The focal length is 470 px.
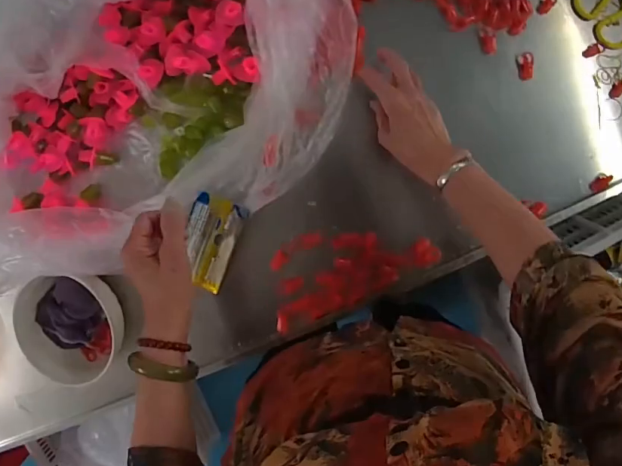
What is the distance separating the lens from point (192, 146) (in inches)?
21.77

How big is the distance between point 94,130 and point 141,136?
0.203ft

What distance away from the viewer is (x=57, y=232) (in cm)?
50.4

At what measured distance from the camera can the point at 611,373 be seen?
0.274 meters

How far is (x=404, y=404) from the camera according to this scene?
1.213ft

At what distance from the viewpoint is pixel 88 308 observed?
588mm

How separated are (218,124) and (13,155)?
299 millimetres

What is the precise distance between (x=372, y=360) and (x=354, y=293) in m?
0.174

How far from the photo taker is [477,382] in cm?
39.4

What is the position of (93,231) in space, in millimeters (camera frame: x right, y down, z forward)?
(-261, -8, 522)

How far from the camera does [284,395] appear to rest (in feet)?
1.466

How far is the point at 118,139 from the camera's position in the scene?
568mm

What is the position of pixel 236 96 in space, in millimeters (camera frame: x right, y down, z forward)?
(-87, -170, 552)

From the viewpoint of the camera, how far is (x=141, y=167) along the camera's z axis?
564 millimetres

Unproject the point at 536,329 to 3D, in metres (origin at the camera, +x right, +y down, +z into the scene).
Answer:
(0.199, 0.076, 0.366)
